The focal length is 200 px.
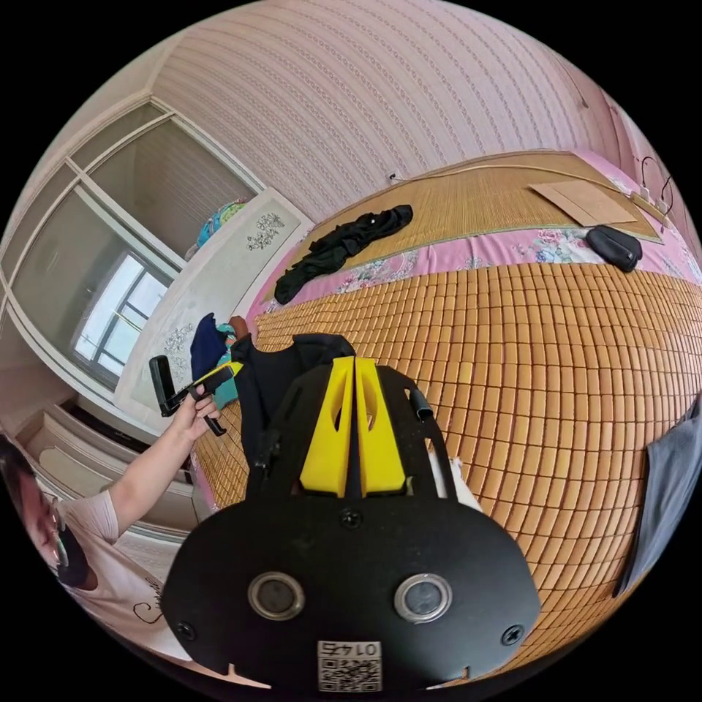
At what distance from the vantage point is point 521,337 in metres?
0.27

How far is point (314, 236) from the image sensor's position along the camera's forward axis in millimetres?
1268

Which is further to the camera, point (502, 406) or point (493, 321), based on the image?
point (493, 321)

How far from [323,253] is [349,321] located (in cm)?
48.6

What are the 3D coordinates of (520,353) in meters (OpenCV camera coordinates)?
(0.275, -0.007, 0.265)

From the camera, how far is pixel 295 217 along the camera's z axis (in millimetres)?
1402

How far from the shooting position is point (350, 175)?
1.08 metres

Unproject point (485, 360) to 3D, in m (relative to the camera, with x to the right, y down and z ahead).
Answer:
(0.223, 0.004, 0.298)

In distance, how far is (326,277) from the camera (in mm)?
800

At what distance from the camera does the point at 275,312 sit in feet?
3.11

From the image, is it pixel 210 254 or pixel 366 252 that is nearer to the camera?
pixel 366 252

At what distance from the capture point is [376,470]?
0.06 m

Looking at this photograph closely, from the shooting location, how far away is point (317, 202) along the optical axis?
134.5 cm

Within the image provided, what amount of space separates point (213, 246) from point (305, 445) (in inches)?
58.74

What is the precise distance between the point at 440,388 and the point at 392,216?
0.69 meters

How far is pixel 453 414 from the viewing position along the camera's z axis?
11.45 inches

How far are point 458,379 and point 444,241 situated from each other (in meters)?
0.42

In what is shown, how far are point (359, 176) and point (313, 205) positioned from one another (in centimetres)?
46.9

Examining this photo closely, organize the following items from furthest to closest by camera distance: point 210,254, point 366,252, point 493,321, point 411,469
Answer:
point 210,254 → point 366,252 → point 493,321 → point 411,469

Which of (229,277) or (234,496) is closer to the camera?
(234,496)

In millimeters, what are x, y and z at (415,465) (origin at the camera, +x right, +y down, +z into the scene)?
(22, 36, 62)

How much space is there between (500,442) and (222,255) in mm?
1547

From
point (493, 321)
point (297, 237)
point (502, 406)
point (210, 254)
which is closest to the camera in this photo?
point (502, 406)
